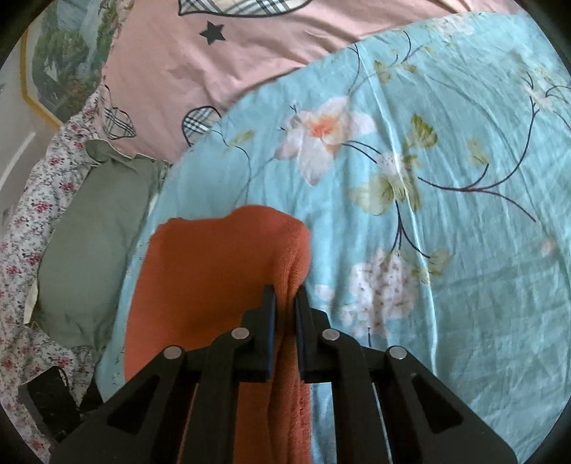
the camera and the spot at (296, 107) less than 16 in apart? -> yes
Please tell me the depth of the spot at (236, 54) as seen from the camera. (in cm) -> 25 cm
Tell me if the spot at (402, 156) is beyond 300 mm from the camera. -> no
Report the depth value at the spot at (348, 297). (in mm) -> 128 mm
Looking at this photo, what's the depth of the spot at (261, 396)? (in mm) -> 88 mm
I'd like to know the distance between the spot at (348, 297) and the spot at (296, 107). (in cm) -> 22 cm
